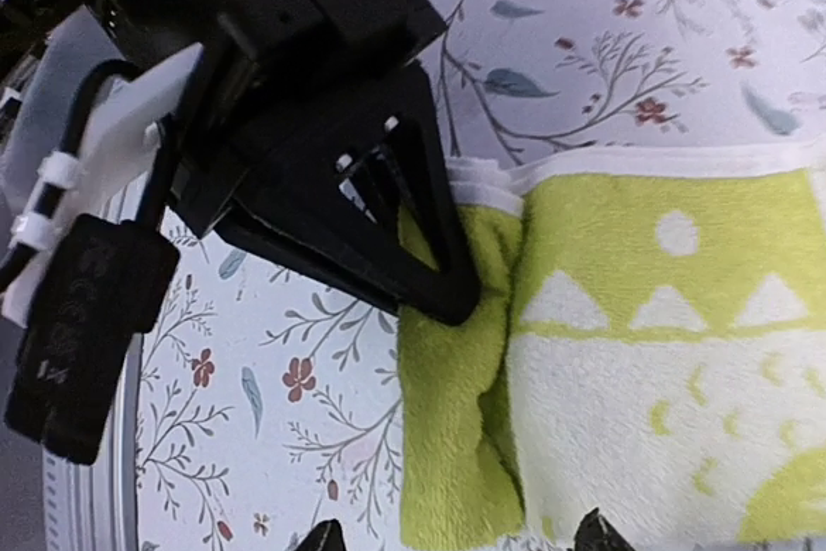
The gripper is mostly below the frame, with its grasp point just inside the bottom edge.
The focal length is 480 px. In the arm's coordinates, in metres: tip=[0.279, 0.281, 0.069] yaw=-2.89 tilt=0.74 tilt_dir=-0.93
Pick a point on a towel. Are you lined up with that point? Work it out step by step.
Towel: at (669, 362)
Where the gripper would land if lowered straight down: (514, 498)
Offset right in the image ~ 0.048 m
Offset up in the image ~ 0.039 m
Image right, in the arm's axes = (cos(yaw), sin(yaw)) = (cos(-2.89), sin(-2.89)) = (-0.969, -0.249)
Image up, in the arm's axes = (-sin(yaw), cos(yaw)) = (0.249, -0.969)
Move = offset right * image right + offset up * image up = 0.048 * (-0.969, -0.249) + 0.039 * (0.249, -0.969) = (-0.037, -0.050) m
Target = tip + move = (0.279, 0.281) + (-0.037, -0.050) = (0.242, 0.231) m
Length of the move = sqrt((-0.037)**2 + (-0.050)**2) = 0.062 m
Lined up (within 0.02 m)? 0.062 >= 0.02, so no
